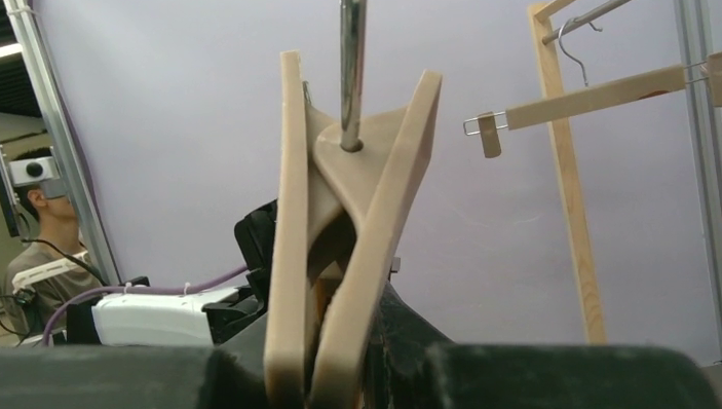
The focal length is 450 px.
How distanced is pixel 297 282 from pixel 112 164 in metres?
0.786

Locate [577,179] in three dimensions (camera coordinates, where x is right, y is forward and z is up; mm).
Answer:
(290, 600, 33)

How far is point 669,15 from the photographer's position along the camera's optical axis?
735 millimetres

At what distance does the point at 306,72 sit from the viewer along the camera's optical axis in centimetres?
73.2

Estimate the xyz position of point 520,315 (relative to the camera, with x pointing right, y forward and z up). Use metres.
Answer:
(0.281, 0.783, -0.198)

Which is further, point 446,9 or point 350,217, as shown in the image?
point 446,9

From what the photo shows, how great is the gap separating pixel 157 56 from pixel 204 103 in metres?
0.106

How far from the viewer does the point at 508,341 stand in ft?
2.584

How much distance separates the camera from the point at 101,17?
0.716 meters

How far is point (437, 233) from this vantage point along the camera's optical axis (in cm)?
76.5

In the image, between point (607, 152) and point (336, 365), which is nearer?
point (336, 365)

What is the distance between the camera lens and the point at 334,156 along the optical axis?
0.092 meters

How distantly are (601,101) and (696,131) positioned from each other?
36.9cm

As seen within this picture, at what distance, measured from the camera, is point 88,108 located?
72.9cm

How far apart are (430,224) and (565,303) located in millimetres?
280

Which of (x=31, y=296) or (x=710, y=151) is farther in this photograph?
(x=31, y=296)

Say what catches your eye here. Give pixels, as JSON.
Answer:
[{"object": "hook", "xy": [352, 50]}]

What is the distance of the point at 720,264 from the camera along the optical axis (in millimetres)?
766
